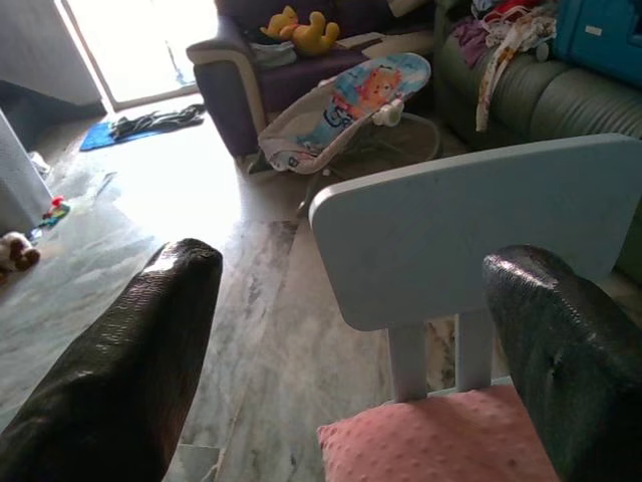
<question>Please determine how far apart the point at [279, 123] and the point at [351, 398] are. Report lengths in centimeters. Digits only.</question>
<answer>99.0</answer>
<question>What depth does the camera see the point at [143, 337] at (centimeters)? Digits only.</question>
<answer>6.3</answer>
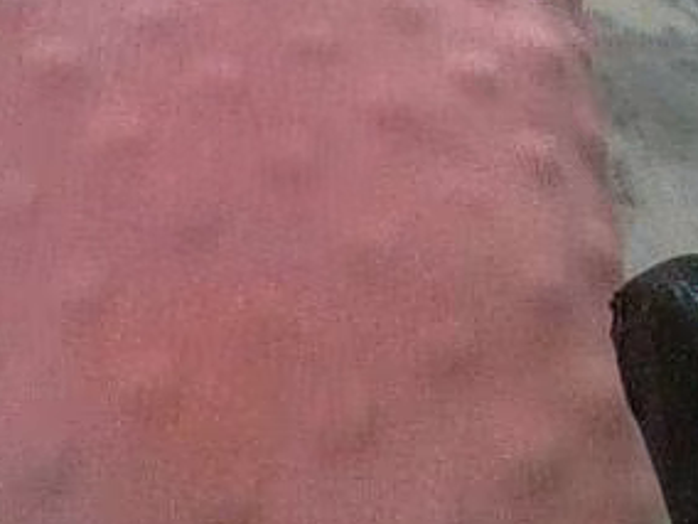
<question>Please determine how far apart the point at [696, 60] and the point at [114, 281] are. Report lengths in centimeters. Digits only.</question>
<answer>58.6</answer>
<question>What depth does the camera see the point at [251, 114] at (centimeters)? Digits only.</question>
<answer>15.9</answer>
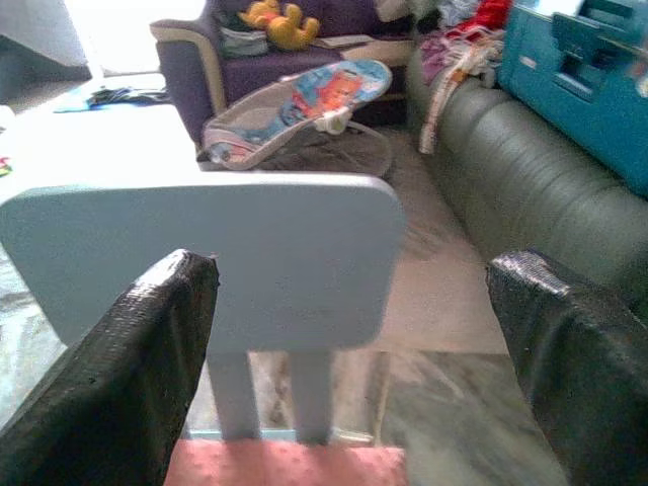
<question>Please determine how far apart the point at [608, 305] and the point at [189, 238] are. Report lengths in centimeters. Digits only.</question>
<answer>34.1</answer>
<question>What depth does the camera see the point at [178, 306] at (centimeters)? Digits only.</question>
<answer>7.5</answer>
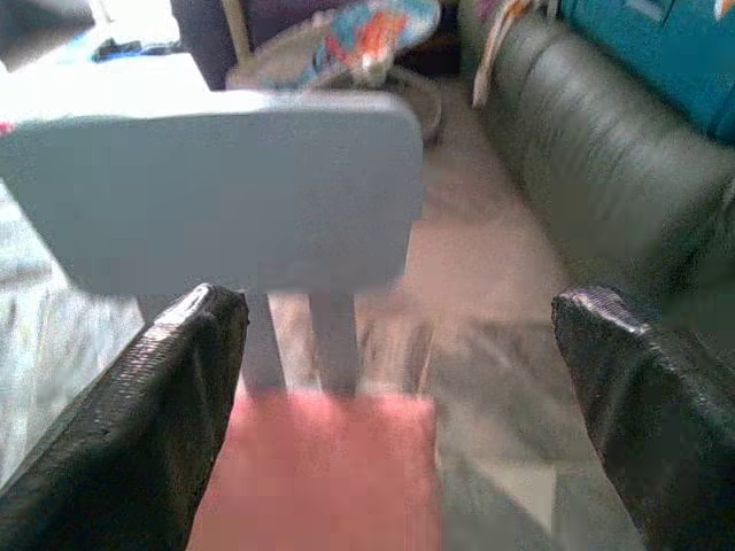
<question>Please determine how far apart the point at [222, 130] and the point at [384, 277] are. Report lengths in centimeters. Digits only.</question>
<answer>19.6</answer>
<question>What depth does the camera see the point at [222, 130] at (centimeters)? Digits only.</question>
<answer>37.3</answer>
